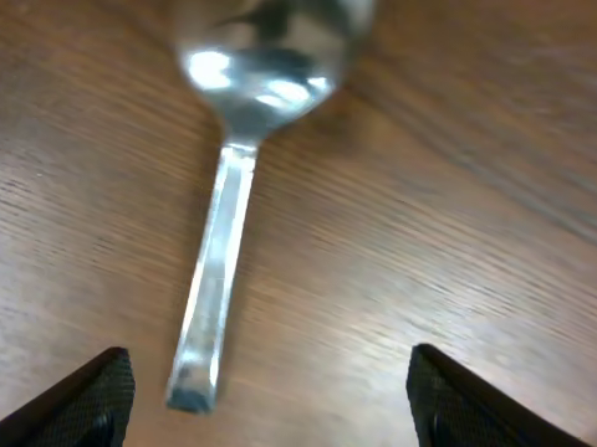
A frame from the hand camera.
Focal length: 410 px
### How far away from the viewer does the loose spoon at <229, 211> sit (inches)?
Roughly 4.5 inches.

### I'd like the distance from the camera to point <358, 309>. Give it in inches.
Roughly 5.5 inches.

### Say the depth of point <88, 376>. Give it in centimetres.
Roughly 7.4 centimetres.

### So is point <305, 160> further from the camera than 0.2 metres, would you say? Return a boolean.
False

